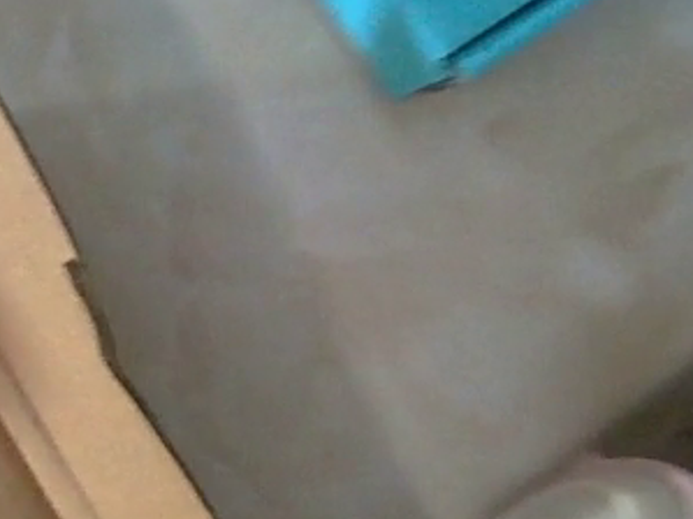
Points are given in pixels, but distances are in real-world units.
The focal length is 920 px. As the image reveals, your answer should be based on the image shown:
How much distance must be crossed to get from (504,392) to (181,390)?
0.211 feet

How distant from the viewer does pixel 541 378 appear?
7.38 inches

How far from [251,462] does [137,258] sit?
0.046 metres

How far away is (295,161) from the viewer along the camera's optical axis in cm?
17.3

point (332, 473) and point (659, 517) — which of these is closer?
point (659, 517)

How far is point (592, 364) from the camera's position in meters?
0.189

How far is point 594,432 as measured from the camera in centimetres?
19.1

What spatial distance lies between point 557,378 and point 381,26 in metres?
0.080

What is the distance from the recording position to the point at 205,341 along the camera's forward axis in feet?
0.572

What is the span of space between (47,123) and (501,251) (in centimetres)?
9.0

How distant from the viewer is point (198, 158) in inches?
6.68

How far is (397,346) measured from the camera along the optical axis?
0.595 feet

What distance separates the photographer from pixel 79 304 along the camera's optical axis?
137 mm

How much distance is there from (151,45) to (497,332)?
0.285 ft

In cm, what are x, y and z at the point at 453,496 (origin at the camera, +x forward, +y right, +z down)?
(18.7, 2.1, 4.8)

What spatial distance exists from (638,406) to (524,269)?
38 mm

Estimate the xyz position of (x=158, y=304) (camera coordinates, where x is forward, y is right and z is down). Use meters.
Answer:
(0.172, -0.036, 0.009)

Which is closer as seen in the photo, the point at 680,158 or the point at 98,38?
the point at 98,38

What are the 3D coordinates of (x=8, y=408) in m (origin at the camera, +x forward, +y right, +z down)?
(0.169, -0.065, 0.029)

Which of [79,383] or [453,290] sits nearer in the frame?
[79,383]

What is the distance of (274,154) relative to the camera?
17.2 cm
